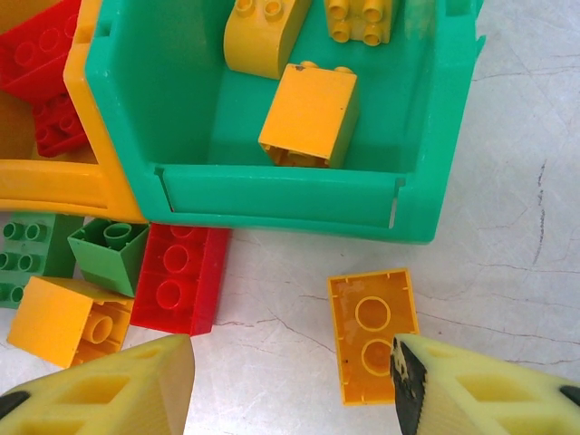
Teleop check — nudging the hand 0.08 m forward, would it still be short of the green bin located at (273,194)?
no
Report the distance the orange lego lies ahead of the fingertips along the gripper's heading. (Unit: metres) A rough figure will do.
0.04
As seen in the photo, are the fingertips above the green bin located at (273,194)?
no
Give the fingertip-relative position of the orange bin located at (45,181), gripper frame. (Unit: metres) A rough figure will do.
0.11 left, 0.02 up, 0.09 forward
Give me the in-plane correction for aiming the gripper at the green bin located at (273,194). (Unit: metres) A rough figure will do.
0.01 left, 0.02 up
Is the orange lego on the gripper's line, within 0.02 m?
no
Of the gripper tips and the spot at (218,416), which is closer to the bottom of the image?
the spot at (218,416)
